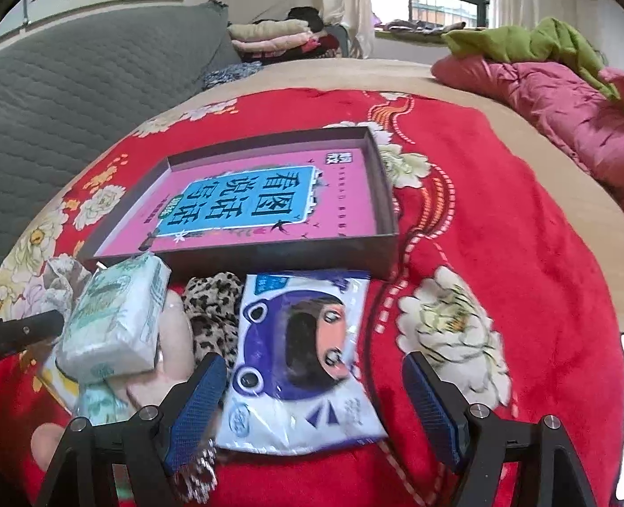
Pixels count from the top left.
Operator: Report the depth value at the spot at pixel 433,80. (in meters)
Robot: 0.806m, roughly.
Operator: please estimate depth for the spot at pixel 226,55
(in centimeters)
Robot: Approximately 127.1cm.
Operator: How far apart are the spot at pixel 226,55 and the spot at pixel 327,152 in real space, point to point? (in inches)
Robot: Around 59.7in.
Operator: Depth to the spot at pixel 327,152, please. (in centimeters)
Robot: Around 33.8cm.
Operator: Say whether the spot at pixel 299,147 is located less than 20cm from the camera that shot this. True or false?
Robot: false
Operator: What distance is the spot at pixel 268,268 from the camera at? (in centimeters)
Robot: 18.3cm, roughly.
